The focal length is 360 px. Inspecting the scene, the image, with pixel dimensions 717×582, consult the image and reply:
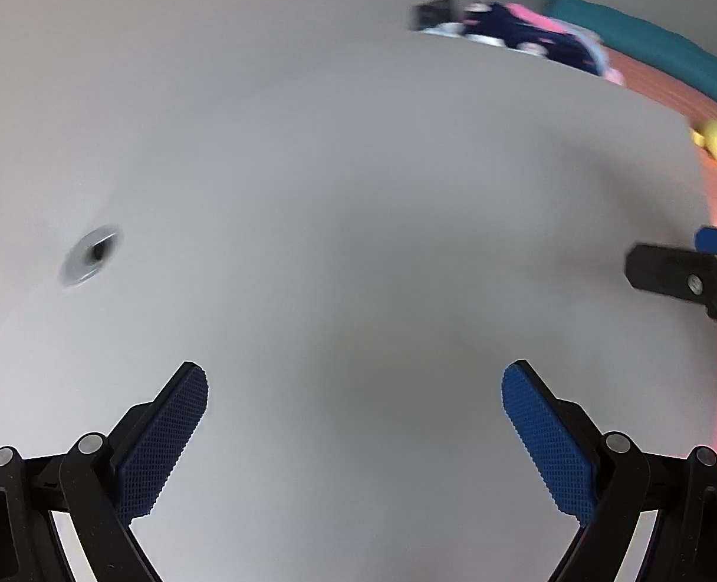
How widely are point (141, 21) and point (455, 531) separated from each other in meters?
0.428

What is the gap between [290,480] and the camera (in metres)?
0.151

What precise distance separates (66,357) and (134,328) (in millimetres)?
69

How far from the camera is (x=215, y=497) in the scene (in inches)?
5.79

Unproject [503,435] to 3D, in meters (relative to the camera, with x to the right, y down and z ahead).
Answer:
(0.069, 0.069, 0.155)

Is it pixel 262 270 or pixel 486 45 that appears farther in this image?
pixel 486 45

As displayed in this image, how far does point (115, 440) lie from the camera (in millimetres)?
69

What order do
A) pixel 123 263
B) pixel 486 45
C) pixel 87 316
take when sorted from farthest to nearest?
pixel 486 45, pixel 123 263, pixel 87 316

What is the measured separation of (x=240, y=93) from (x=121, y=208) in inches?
7.24

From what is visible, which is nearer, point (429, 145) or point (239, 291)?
point (239, 291)

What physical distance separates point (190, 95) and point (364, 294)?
28.3cm

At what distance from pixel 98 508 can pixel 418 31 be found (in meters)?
0.673

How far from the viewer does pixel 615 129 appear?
293 mm

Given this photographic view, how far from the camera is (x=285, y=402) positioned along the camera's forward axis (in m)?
0.174

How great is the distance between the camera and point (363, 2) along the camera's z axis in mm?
414

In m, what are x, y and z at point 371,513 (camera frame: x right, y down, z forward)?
(0.006, 0.099, 0.140)

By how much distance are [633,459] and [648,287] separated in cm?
7.2

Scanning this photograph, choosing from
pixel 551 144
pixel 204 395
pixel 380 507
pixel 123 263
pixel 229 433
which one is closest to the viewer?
pixel 204 395

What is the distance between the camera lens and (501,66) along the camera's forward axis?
0.387 meters

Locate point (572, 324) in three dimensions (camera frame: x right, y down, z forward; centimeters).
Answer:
(12.2, 2.0, 18.2)

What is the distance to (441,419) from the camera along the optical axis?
163 mm

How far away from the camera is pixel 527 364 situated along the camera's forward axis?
0.102m

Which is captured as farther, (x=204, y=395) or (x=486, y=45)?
(x=486, y=45)
